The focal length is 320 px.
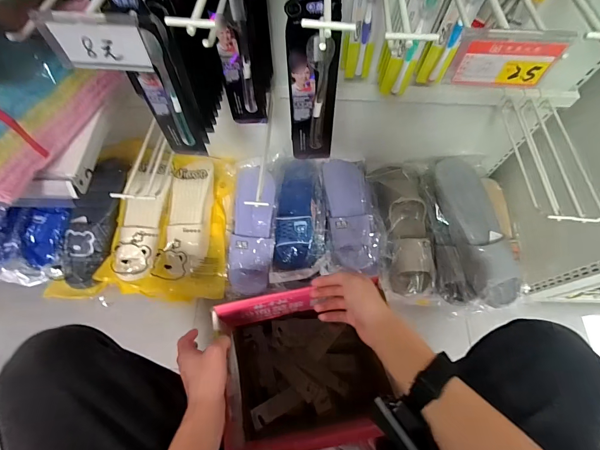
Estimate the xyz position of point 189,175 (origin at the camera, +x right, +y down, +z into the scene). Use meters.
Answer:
(-0.302, -0.134, 0.858)

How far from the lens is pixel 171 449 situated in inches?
14.25

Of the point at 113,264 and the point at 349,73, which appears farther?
the point at 113,264

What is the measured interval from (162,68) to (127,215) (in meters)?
0.544

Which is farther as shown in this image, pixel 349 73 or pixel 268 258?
pixel 268 258

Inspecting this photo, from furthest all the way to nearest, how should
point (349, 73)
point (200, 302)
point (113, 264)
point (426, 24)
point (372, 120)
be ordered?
point (200, 302)
point (372, 120)
point (113, 264)
point (349, 73)
point (426, 24)

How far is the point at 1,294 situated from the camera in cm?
129.4

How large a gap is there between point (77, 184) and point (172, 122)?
0.189 meters

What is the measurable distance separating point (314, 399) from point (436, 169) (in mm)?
678

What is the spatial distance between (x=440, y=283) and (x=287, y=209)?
1.470ft

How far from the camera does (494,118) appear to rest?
2.444ft

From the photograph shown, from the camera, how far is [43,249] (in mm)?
815

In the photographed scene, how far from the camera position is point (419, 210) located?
87.7 centimetres

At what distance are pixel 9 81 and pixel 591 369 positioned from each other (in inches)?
31.26

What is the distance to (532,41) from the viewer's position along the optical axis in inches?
9.41

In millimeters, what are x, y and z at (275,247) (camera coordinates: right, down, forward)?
(-62, 56, 815)

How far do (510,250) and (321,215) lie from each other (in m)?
0.480

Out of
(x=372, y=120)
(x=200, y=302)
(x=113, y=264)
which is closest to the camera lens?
(x=113, y=264)

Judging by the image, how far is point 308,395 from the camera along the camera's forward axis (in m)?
0.805

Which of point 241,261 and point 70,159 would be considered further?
point 241,261

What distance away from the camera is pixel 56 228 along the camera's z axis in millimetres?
801

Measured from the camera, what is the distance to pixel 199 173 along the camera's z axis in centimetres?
86.6

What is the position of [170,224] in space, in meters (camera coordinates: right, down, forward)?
(-0.335, -0.002, 0.819)
